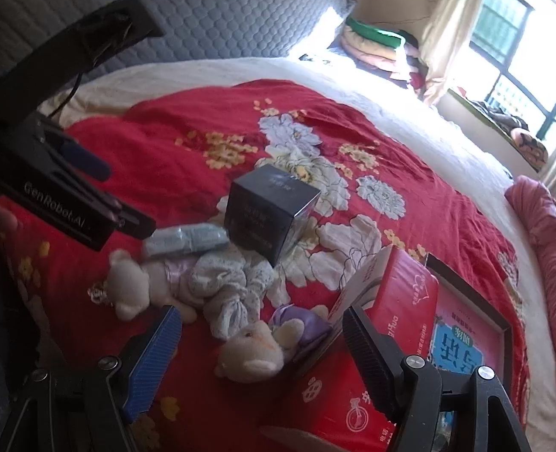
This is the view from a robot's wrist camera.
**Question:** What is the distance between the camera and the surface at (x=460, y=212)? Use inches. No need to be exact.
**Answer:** 20

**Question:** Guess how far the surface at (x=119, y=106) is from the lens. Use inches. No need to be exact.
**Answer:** 16

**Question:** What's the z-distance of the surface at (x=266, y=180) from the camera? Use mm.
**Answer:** 278

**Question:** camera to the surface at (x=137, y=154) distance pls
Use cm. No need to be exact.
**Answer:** 32

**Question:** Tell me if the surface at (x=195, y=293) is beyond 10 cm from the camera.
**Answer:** Yes

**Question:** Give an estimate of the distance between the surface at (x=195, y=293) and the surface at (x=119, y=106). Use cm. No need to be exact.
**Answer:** 43

